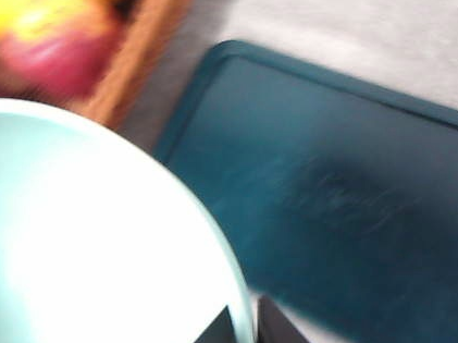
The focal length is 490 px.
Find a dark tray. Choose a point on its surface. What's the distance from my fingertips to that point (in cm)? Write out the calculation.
Where the fingertips would meet: at (251, 313), depth ≈ 12.3 cm
Dark tray: at (419, 224), depth ≈ 30.1 cm
Ahead = object depth - fingertip depth = 30.1 - 12.3 = 17.8 cm
Right of the fingertips ≈ 10.4 cm
Down from the fingertips ≈ -1.2 cm
Straight-line distance = sqrt(ahead^2 + right^2 + down^2) = sqrt(17.8^2 + 10.4^2 + (-1.2)^2) = 20.7 cm
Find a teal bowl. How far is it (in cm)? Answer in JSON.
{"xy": [51, 248], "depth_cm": 16.2}
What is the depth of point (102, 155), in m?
0.14
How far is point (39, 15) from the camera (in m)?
0.31
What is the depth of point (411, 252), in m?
0.30
